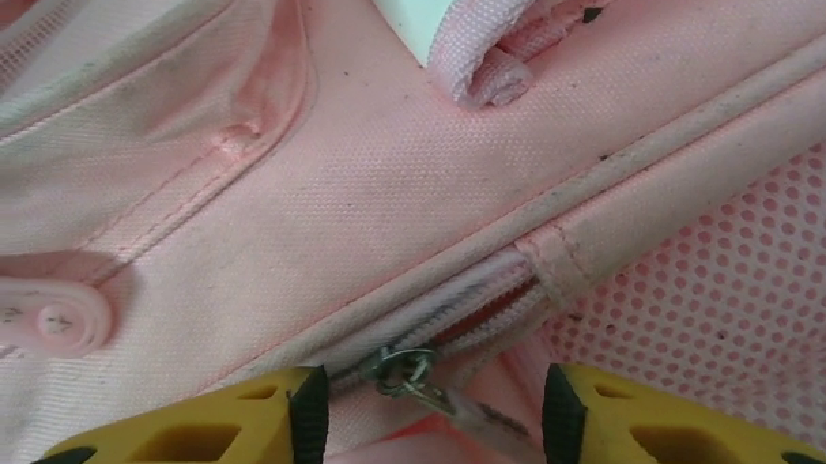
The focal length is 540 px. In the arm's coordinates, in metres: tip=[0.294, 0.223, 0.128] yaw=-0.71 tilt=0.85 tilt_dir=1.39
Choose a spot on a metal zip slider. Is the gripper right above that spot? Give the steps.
Metal zip slider: pixel (400, 373)
Where the gripper would land: (436, 390)
Error right in the picture ≈ -0.001 m
Error up in the picture ≈ 0.003 m
Picture right, in the arm's axes = (cos(yaw), sin(yaw)) = (cos(-0.71), sin(-0.71)) = (0.758, -0.652)
Picture up, in the arm's axes = (-sin(yaw), cos(yaw)) = (0.652, 0.758)
Move = error right × picture right + error up × picture up = -0.001 × (0.758, -0.652) + 0.003 × (0.652, 0.758) = (0.001, 0.003) m
New position = tip + move = (0.294, 0.223) + (0.001, 0.003) = (0.295, 0.226) m
Distance to move = √(0.001² + 0.003²) = 0.003 m
Lined up (within 0.02 m)? 0.003 < 0.02, so yes
